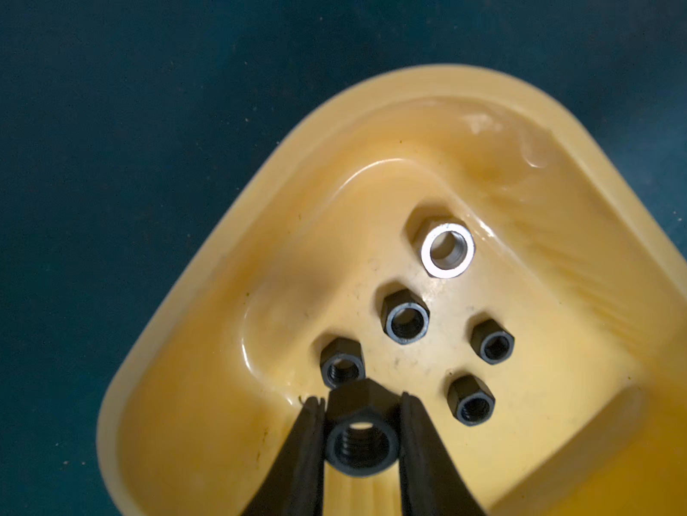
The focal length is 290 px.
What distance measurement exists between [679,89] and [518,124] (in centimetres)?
12.1

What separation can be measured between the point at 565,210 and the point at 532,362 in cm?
9.8

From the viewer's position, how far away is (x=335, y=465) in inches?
3.41

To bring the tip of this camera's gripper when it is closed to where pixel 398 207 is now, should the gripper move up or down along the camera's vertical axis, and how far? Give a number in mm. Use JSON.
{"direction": "up", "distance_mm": 69}

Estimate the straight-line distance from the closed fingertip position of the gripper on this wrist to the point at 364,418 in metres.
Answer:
0.013

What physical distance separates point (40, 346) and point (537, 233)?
0.761ft

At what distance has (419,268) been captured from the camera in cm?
13.4

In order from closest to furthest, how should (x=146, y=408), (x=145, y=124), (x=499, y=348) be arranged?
1. (x=146, y=408)
2. (x=145, y=124)
3. (x=499, y=348)

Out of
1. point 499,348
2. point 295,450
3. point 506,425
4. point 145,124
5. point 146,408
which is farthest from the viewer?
point 506,425

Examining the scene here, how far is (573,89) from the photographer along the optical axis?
0.370 feet

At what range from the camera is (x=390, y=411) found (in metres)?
0.087

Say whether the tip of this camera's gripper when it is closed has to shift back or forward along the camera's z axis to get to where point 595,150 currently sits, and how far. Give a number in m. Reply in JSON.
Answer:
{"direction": "back", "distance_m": 0.035}

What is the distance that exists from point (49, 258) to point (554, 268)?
0.225 m

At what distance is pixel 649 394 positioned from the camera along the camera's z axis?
0.482 feet

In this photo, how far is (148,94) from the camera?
0.116 m

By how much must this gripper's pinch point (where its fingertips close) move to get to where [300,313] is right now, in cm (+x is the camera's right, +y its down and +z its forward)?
(-2.7, -2.3, 4.4)

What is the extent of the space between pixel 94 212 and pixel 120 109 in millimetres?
42

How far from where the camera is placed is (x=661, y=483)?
13.9cm

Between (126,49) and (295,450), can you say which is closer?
(295,450)

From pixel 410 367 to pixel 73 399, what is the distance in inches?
6.78

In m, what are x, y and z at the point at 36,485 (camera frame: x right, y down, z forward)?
(-0.169, 0.117, 0.176)

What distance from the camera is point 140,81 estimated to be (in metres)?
0.114

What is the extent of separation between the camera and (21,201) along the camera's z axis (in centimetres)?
12.9

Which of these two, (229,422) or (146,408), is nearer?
(146,408)

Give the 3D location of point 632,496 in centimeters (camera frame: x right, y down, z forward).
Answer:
(15.4, 11.9, 14.6)

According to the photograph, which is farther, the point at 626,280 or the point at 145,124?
the point at 145,124

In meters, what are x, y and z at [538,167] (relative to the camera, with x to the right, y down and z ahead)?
(0.054, -0.024, 0.076)
